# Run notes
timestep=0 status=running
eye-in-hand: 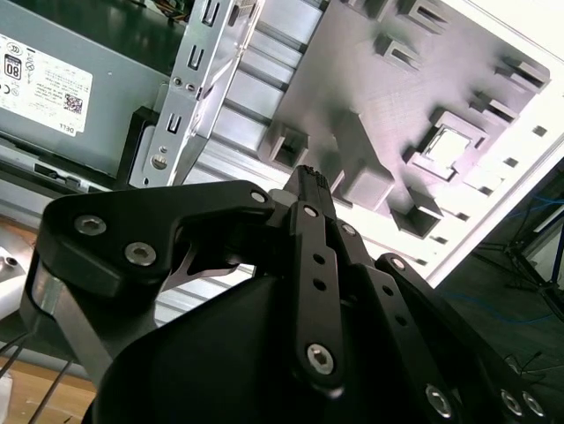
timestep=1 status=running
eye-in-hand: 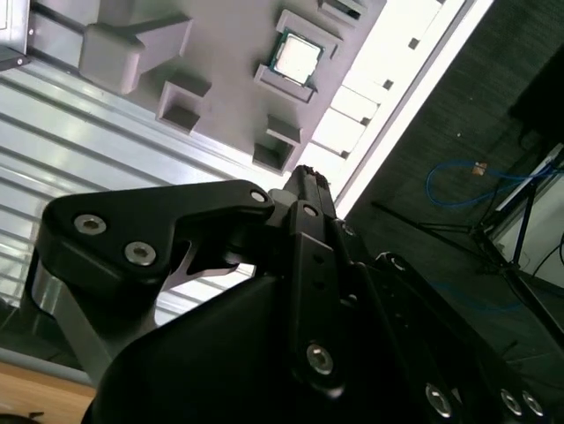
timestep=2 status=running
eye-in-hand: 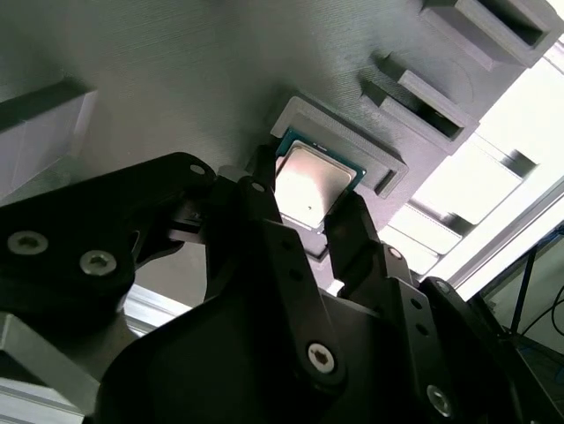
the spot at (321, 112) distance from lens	13 cm
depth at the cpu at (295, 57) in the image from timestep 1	30 cm
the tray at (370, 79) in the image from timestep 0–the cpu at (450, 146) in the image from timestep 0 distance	11 cm
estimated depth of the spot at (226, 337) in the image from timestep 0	7 cm
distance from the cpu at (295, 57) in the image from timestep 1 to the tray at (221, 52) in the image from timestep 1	7 cm
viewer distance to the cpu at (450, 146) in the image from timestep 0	35 cm
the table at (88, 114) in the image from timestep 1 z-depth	35 cm
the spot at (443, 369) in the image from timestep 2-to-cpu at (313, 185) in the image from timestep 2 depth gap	7 cm
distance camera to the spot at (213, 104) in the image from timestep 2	14 cm
